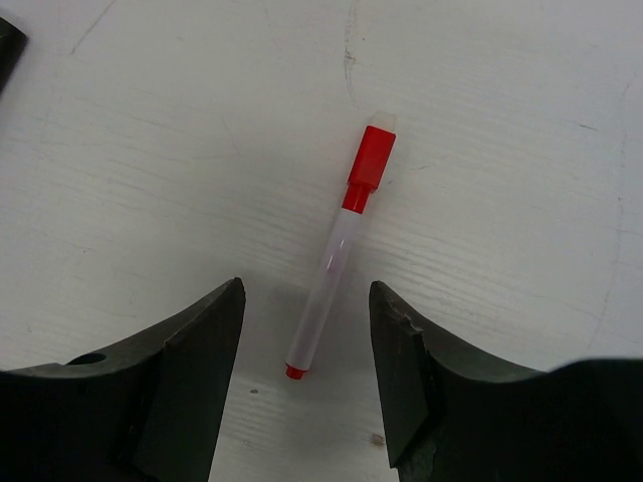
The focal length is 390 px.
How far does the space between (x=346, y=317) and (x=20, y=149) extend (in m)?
0.160

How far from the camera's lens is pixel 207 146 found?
16.9 cm

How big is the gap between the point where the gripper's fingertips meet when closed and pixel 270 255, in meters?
0.027

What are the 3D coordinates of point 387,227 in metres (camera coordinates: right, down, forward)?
(0.028, -0.008, 0.166)

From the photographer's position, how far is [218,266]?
16.8cm

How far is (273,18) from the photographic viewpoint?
6.63 inches

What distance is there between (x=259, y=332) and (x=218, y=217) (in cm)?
5.2

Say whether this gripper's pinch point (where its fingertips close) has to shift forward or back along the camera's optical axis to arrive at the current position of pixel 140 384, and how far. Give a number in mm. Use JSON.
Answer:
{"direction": "back", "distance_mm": 83}

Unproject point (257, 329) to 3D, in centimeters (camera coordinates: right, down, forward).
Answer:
(-2.7, 3.5, 16.7)

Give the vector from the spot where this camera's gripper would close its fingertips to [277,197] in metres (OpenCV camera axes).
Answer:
(-0.012, -0.038, 0.018)

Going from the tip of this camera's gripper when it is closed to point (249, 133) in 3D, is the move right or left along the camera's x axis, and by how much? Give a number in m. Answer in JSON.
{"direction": "left", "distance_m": 0.025}

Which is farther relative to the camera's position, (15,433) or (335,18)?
(335,18)

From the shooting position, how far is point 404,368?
89 millimetres

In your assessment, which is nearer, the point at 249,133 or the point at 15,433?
the point at 15,433

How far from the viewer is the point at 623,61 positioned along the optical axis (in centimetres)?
16.4

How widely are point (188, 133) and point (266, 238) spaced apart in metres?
0.057

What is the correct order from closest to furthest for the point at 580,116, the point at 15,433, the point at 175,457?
the point at 15,433 < the point at 175,457 < the point at 580,116

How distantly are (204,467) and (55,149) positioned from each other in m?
0.148

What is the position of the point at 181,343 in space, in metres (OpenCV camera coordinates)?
(-0.031, 0.022, 0.087)

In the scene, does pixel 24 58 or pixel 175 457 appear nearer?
pixel 175 457

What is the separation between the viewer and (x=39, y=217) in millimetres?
170

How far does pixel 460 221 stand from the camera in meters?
0.165

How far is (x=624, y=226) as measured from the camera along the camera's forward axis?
0.164m

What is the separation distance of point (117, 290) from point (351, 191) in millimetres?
109

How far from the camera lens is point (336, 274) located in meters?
0.164

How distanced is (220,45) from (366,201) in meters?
0.092

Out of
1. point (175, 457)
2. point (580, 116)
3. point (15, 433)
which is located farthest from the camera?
point (580, 116)
